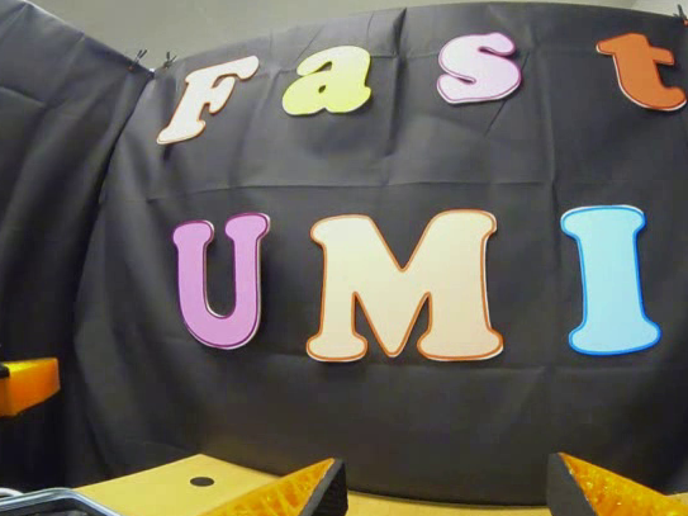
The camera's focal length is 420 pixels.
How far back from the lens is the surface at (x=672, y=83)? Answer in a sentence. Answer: In camera coordinates, the surface at (x=672, y=83) has a depth of 61.8 centimeters.
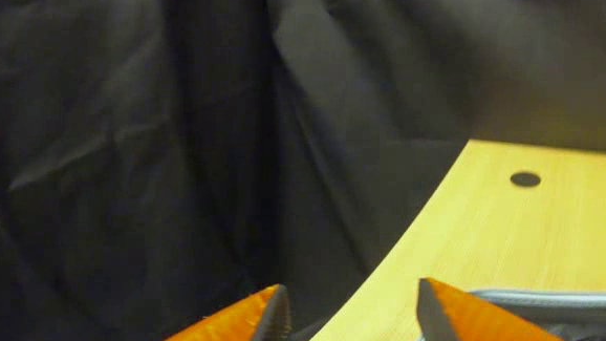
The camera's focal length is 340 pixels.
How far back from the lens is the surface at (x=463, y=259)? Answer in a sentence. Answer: In camera coordinates, the surface at (x=463, y=259) has a depth of 35.5 centimeters.
